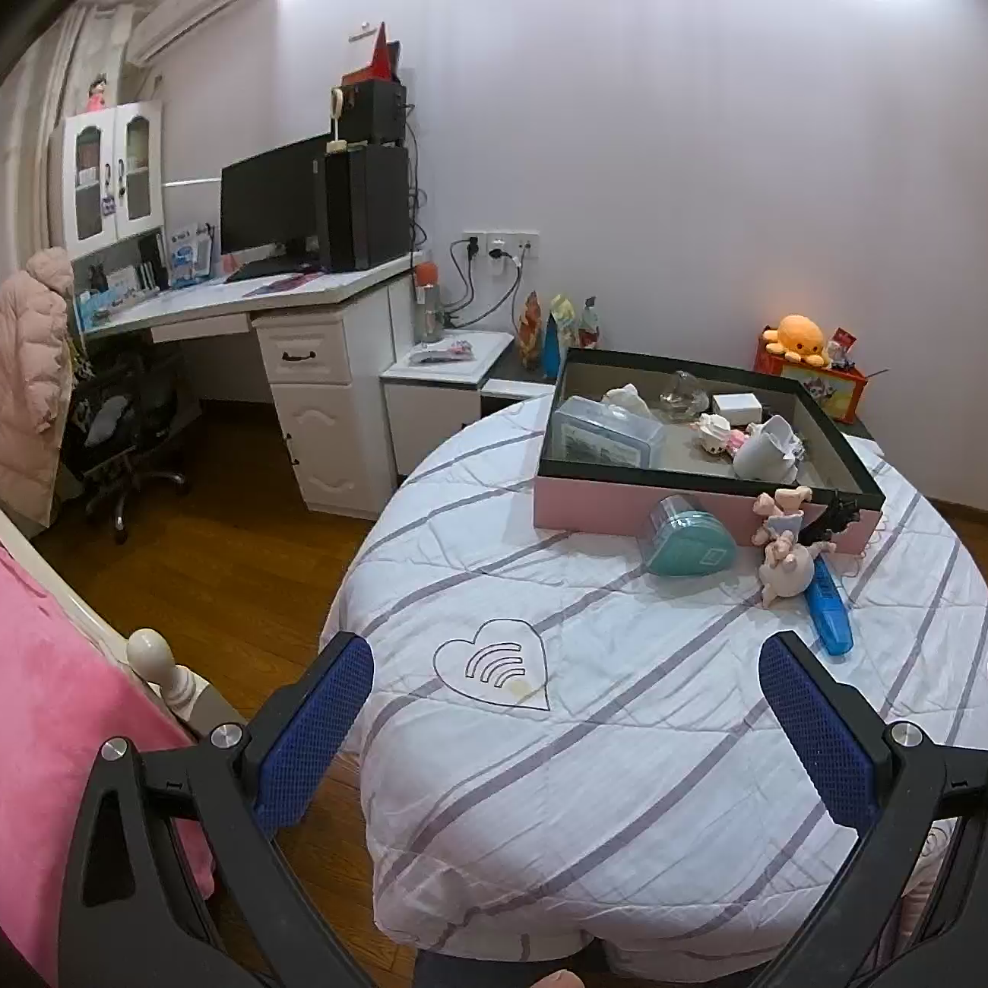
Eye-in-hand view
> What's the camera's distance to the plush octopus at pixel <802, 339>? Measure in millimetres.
~1155 millimetres
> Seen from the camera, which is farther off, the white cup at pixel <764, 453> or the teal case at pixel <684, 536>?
The white cup
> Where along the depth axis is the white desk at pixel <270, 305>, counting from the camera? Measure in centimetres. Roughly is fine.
~97 centimetres
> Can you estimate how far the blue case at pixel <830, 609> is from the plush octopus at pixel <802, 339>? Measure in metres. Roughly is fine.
~1.14 metres
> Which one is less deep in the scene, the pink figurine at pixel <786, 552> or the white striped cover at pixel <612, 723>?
The white striped cover
